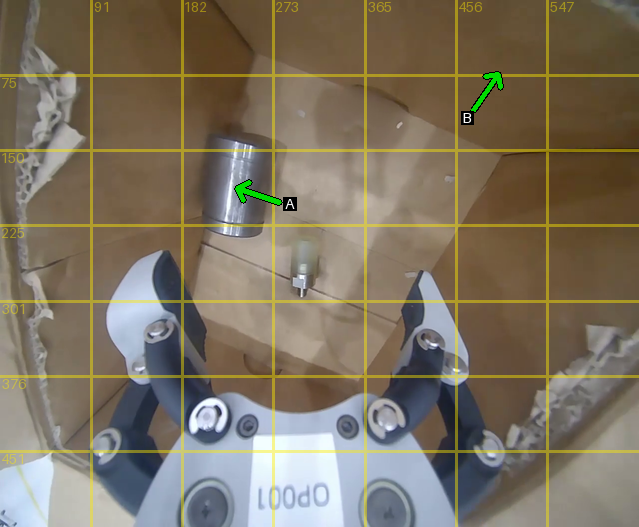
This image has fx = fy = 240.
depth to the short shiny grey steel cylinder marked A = 17 centimetres
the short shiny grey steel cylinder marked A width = 5 centimetres
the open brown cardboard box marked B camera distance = 10 centimetres
